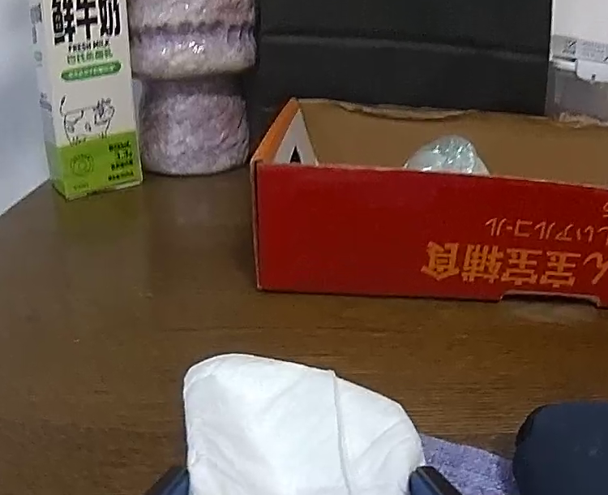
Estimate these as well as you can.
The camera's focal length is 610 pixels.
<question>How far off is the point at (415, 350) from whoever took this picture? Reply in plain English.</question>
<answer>It's 273 mm away.</answer>
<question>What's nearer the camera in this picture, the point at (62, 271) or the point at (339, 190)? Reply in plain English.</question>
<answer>Going with the point at (339, 190).</answer>
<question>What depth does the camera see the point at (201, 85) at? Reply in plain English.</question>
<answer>Close to 518 mm.</answer>
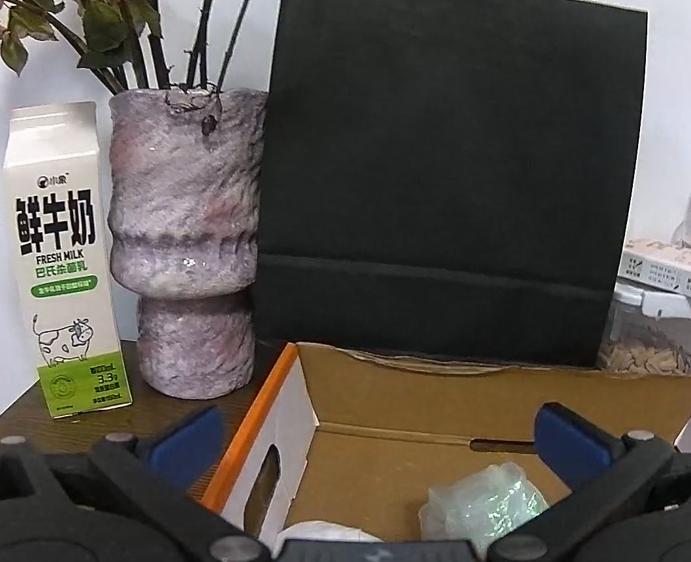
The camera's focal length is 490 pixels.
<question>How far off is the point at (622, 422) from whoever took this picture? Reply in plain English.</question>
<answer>It's 314 mm away.</answer>
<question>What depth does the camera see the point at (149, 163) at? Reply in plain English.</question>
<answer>Close to 302 mm.</answer>
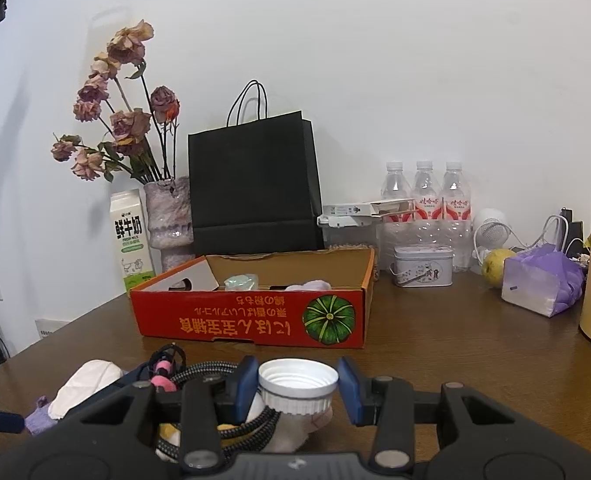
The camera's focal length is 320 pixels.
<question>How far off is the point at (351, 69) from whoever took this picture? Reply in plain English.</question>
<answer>It's 630 mm away.</answer>
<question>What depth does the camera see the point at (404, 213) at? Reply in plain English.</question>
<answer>Close to 565 mm.</answer>
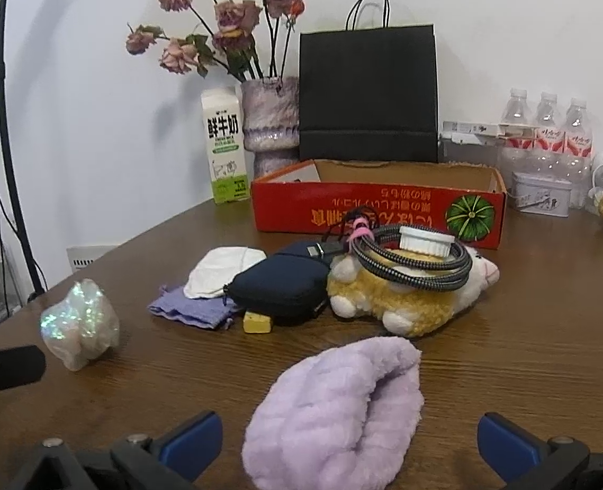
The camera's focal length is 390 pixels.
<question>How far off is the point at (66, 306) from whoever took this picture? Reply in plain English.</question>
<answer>It's 263 mm away.</answer>
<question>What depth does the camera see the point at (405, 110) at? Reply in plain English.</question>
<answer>Close to 648 mm.</answer>
